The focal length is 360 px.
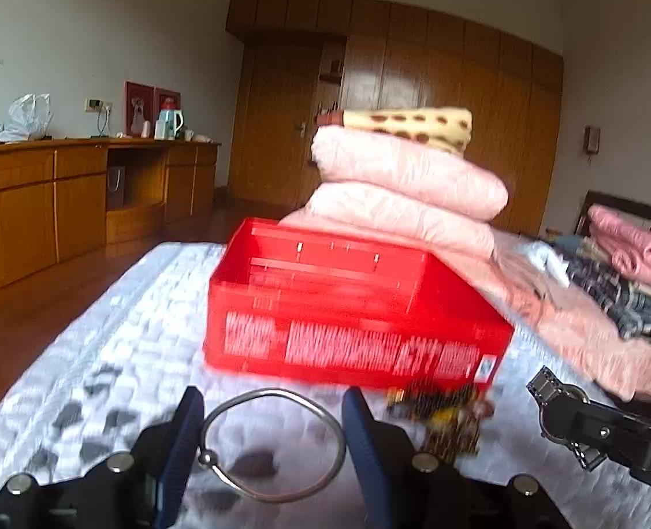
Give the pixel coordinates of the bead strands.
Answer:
(440, 416)

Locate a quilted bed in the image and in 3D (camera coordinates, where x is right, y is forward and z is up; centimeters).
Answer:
(134, 346), at (-14.8, 24.1, -6.2)

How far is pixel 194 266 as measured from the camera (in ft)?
1.42

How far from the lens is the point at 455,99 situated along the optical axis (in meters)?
3.15

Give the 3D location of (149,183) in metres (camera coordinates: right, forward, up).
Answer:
(-1.173, 2.168, 0.582)

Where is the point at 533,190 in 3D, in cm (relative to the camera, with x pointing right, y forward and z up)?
(219.4, 321.5, 83.0)

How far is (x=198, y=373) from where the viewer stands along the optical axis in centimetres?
23.1

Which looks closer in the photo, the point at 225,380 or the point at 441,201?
the point at 225,380

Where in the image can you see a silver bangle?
[272, 444]

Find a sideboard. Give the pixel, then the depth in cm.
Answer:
(41,208), 118.3 cm

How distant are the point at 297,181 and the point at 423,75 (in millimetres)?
1864

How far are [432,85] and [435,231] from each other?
2782 millimetres

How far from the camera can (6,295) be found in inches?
40.90

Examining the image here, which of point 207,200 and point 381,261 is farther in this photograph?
point 207,200

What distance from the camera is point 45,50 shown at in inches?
49.80

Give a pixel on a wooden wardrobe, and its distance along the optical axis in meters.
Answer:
[445, 98], 3.164 meters

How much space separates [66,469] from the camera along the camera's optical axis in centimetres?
12.0

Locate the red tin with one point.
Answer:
(353, 300)

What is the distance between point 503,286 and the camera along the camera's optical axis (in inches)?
35.96

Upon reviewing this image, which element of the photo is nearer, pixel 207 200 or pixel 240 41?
pixel 207 200

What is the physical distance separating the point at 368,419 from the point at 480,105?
149.81 inches

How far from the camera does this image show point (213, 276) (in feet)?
0.77

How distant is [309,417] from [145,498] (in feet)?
0.54
